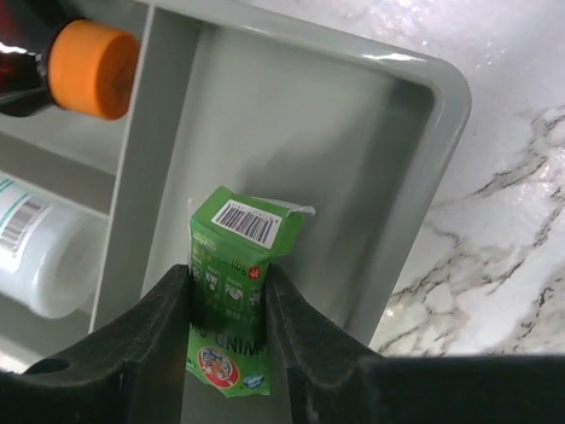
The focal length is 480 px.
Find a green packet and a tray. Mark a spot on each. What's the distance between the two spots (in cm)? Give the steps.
Green packet: at (240, 233), depth ≈ 13.0 cm
Tray: at (260, 103), depth ≈ 16.2 cm
Difference in the image plane ≈ 4.4 cm
Depth difference = 16.2 - 13.0 = 3.2 cm
Total distance = √(difference in the image plane² + depth difference²) = √(4.4² + 3.2²) = 5.4 cm
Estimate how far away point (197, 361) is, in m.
0.149
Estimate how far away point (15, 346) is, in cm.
18.1
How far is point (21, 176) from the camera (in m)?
0.162
